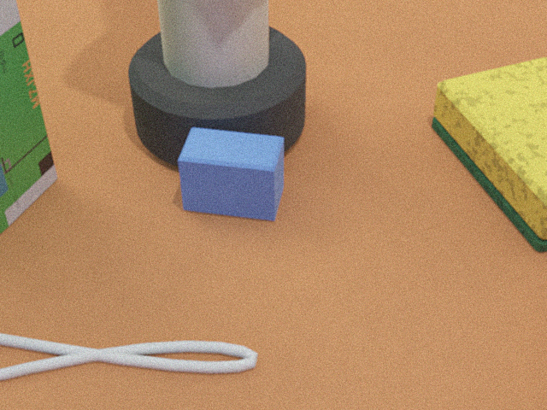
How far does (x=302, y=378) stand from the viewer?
27.9 centimetres

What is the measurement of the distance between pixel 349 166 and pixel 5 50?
5.69 inches

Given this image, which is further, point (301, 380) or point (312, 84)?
point (312, 84)

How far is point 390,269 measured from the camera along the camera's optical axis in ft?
1.03

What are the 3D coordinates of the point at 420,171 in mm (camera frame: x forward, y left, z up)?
(357, -61, 14)

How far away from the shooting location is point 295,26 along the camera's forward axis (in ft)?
1.45

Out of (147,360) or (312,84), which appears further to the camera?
(312,84)

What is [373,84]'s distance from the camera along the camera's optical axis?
1.326ft

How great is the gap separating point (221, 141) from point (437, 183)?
0.300 feet

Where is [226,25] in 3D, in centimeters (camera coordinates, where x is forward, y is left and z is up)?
(32.4, 1.8, 6.8)

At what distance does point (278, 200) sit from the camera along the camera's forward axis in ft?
1.10

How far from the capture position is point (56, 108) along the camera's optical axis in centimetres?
39.1

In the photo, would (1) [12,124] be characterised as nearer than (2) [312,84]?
Yes

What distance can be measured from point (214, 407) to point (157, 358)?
0.085ft

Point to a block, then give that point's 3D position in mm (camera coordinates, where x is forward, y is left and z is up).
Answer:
(232, 173), at (321, 16, 12)

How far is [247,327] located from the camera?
0.970 feet

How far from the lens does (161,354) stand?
0.29m

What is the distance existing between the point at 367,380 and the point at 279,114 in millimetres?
118
